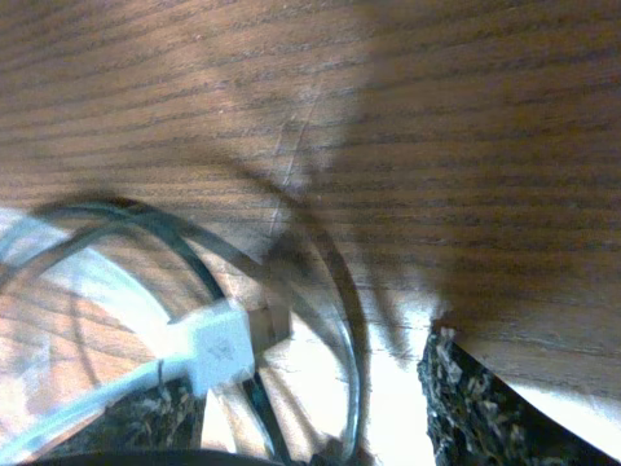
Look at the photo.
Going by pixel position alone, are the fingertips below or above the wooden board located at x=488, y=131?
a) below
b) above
a)

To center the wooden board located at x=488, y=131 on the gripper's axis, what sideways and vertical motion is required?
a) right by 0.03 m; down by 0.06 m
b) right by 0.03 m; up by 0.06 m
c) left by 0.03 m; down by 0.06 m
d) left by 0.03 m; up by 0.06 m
b)

